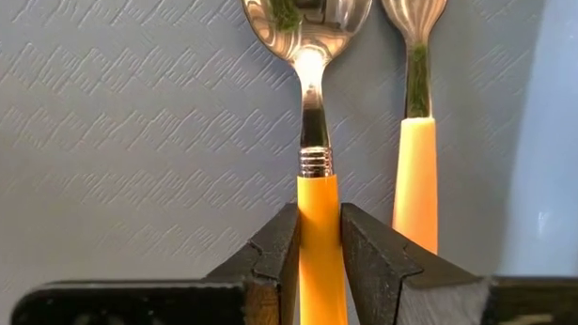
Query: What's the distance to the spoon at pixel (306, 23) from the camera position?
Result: ~93 millimetres.
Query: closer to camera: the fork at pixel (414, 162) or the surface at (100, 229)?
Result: The fork at pixel (414, 162).
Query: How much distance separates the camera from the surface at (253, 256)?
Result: ~66 millimetres.
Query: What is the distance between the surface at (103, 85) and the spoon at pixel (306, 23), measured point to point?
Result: ~79 millimetres.
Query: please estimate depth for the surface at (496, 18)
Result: ~100 millimetres.
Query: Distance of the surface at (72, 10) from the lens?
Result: ~109 millimetres.
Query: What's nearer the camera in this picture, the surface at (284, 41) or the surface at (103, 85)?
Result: The surface at (284, 41).
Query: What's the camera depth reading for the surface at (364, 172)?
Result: ~116 millimetres.
